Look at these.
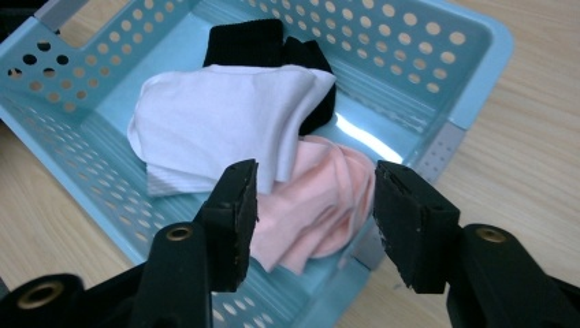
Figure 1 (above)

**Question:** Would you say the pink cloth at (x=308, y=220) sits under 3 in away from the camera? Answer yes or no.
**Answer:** no

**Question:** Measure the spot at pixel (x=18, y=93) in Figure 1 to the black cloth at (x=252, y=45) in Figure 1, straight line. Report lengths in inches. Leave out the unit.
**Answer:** 7.4

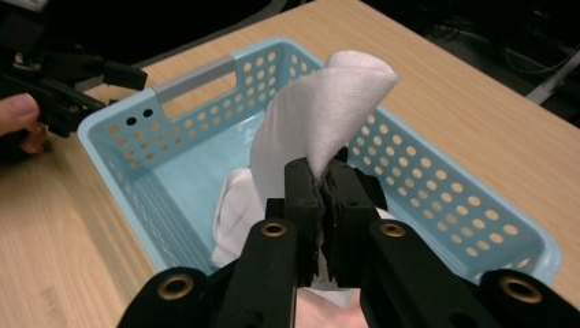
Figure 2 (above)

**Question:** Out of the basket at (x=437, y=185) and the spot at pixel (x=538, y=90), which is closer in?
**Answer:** basket at (x=437, y=185)

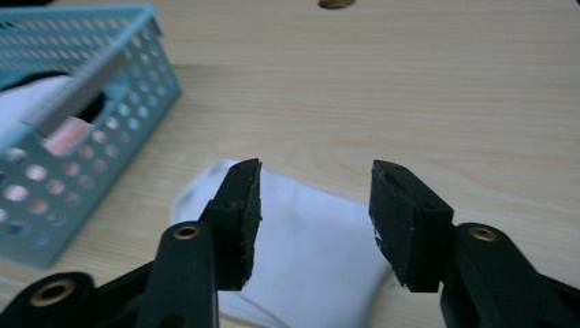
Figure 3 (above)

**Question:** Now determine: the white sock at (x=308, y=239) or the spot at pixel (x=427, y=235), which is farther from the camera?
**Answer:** white sock at (x=308, y=239)

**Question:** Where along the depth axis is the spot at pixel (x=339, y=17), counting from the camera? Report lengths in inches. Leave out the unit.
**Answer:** 14.0

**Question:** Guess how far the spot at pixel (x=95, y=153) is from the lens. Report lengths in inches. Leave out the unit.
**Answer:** 8.4

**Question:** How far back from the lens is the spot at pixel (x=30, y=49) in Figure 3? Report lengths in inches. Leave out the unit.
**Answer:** 12.7

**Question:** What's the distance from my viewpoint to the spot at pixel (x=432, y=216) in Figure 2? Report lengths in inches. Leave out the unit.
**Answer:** 10.4

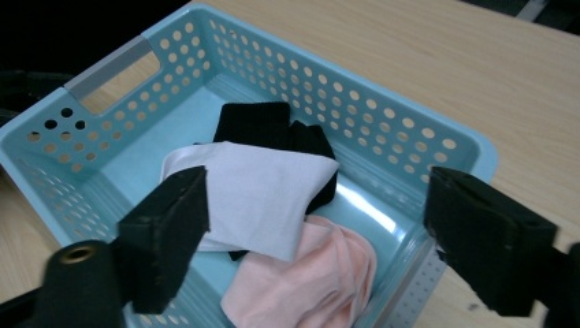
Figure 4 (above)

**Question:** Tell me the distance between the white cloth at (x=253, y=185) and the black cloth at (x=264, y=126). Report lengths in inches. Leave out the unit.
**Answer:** 2.9

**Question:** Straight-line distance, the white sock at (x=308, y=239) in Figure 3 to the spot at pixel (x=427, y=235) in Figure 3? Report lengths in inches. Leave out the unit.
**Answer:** 4.7

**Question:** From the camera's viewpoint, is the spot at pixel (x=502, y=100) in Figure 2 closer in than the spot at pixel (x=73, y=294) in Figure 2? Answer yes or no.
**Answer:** no

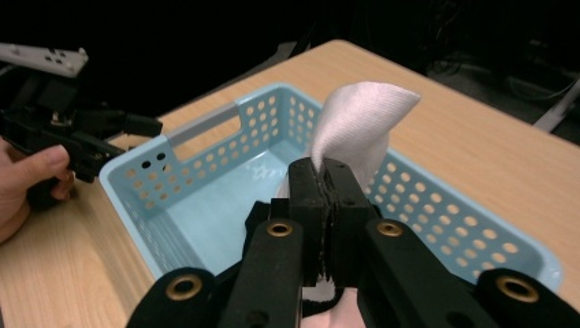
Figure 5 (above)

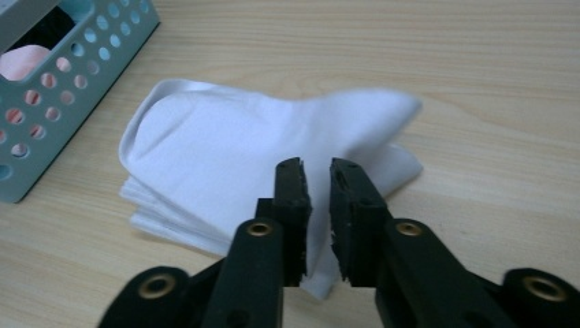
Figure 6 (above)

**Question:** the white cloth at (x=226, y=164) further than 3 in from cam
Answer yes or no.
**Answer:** yes

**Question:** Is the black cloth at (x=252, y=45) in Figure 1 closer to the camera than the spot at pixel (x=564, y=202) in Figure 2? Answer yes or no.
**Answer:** yes

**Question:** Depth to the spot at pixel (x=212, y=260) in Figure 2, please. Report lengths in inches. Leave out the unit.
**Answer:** 9.6

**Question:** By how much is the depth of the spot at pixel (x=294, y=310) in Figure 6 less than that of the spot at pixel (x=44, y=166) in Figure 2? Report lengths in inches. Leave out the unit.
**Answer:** 6.3

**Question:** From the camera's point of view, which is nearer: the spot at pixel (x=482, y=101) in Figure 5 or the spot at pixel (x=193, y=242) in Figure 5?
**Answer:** spot at pixel (x=193, y=242) in Figure 5

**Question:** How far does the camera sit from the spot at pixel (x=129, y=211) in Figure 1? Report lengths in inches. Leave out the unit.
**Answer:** 7.5

